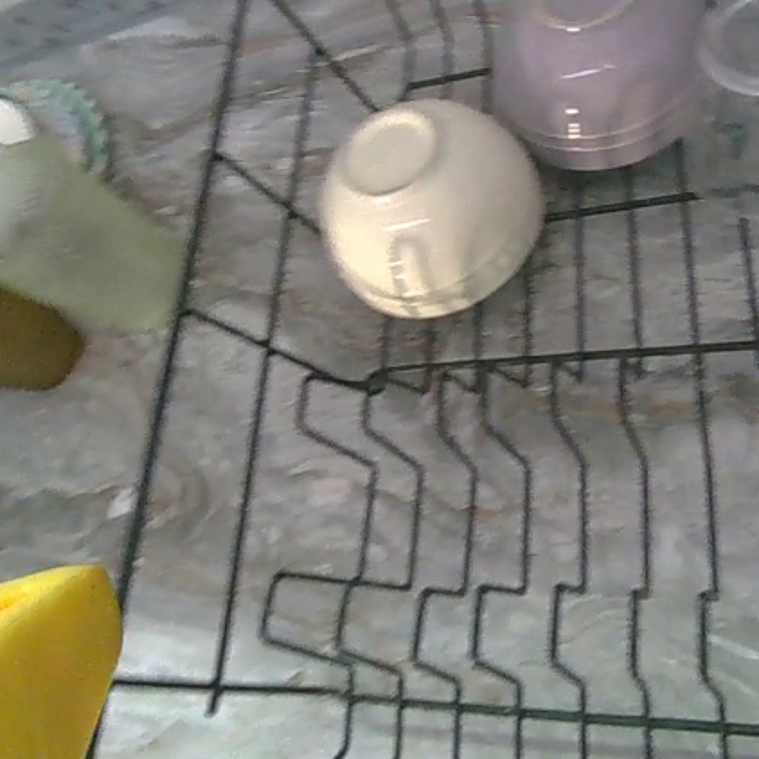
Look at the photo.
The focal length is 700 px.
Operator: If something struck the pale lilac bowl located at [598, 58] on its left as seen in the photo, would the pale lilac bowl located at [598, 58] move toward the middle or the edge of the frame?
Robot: the edge
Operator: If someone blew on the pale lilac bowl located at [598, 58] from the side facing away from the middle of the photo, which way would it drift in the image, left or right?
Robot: left
